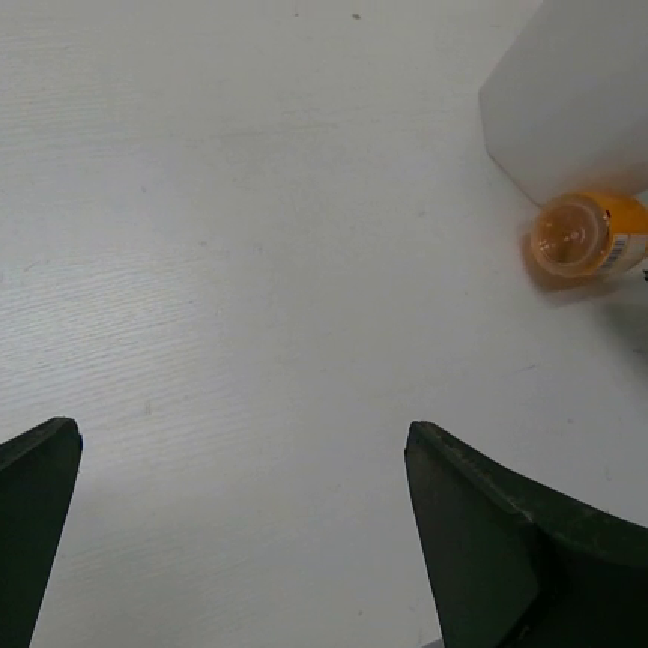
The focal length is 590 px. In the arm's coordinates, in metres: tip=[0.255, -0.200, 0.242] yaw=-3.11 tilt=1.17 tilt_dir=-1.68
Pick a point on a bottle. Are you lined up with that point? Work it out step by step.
Bottle: at (588, 233)
Spot straight below the gripper: (133, 486)
Error right in the image ≈ 0.312 m
Error up in the image ≈ 0.188 m
Image right, in the arm's axes = (cos(yaw), sin(yaw)) = (cos(-3.11), sin(-3.11)) = (-1.000, -0.032)
Image up, in the arm's axes = (-sin(yaw), cos(yaw)) = (0.032, -1.000)
Move = error right × image right + error up × image up = 0.312 × (-1.000, -0.032) + 0.188 × (0.032, -1.000) = (-0.306, -0.198) m
New position = tip + move = (0.255, -0.200) + (-0.306, -0.198) = (-0.051, -0.398) m
Length of the move = √((-0.306)² + (-0.198)²) = 0.364 m
Lined up (within 0.02 m)? 0.364 ≥ 0.02, so no
